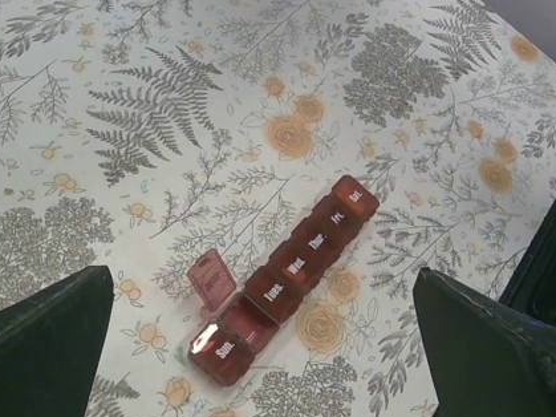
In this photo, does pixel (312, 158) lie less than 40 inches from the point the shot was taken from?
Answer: Yes
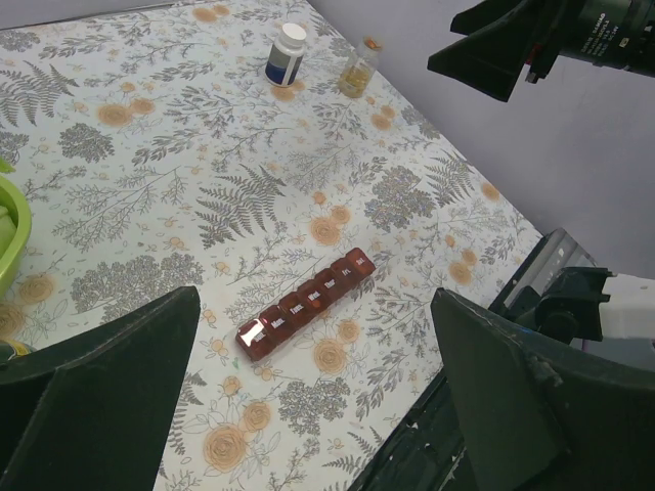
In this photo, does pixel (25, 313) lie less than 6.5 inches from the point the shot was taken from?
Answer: No
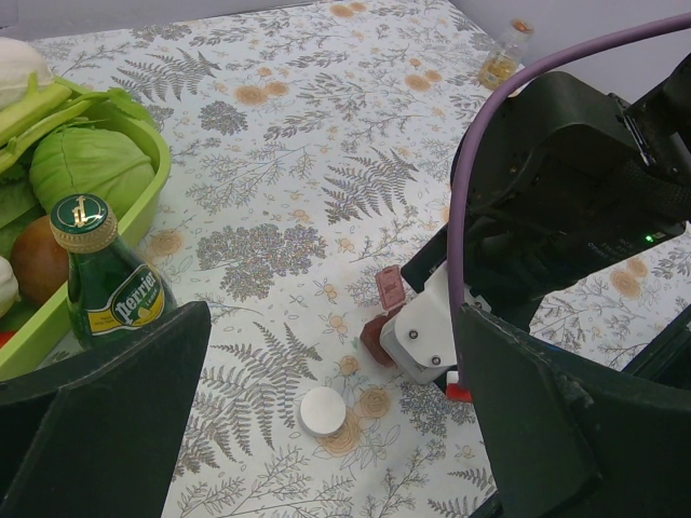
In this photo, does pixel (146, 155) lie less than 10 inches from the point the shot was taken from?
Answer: No
